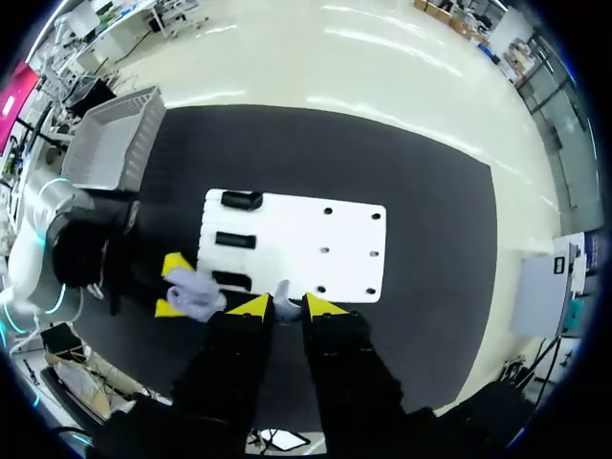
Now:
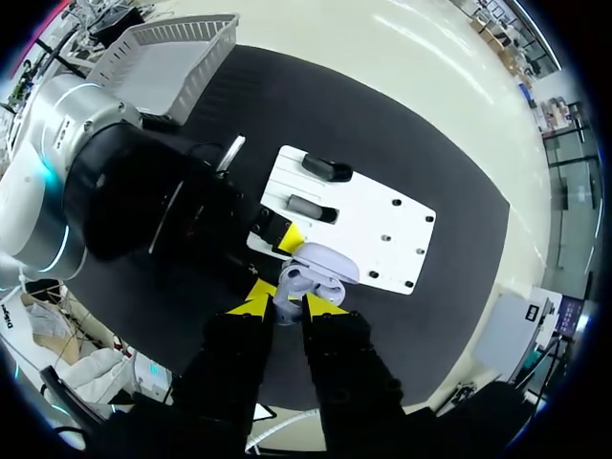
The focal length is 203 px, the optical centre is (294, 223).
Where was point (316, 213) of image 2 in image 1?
[242, 242]
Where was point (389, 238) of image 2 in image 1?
[328, 249]
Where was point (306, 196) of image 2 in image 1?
[231, 229]
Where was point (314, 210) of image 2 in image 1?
[238, 240]
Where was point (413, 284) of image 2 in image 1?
[377, 289]
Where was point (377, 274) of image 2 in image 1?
[324, 289]
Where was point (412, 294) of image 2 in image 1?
[380, 299]
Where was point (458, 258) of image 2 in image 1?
[434, 247]
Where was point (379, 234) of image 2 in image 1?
[316, 247]
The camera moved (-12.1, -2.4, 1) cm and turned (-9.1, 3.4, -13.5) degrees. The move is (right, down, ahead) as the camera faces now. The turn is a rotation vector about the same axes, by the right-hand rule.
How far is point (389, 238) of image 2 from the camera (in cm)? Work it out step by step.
In image 1: (328, 249)
Lens distortion: too large to triangulate
Estimated depth ≈ 29.4 cm
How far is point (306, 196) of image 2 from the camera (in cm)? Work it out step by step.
In image 1: (231, 229)
Lens distortion: small
With the camera's turn undone = (231, 229) rotated by (9.1, -3.4, 13.5) degrees = (221, 180)
Shift in x = 221 - 306 = -85 px
Pixels from centre = 221 - 294 = -73 px
Depth = (focal length * move right - pixels from centre * move ahead) / shift = (203 * (-12.1) - (-73) * 1) / (-85) = (-2456.3 - (-73)) / (-85) = -2383.3 / (-85) = 28.0 cm
